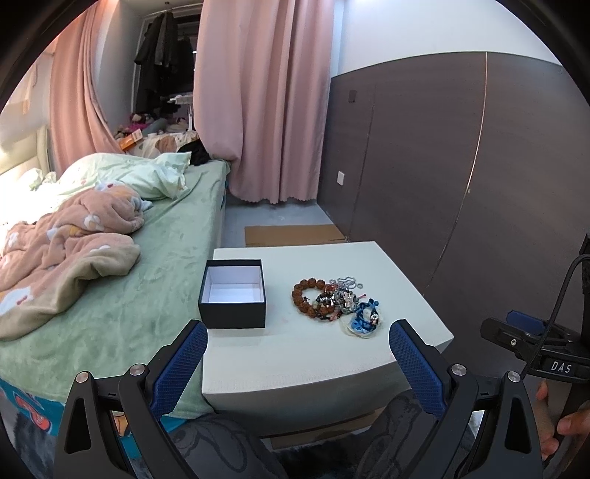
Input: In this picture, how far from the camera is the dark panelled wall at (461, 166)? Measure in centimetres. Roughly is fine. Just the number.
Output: 60
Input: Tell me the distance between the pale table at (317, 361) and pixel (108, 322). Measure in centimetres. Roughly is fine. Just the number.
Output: 38
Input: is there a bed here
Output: yes
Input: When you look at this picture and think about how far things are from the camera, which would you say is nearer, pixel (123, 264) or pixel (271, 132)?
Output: pixel (123, 264)
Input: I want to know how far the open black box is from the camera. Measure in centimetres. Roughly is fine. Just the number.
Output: 41
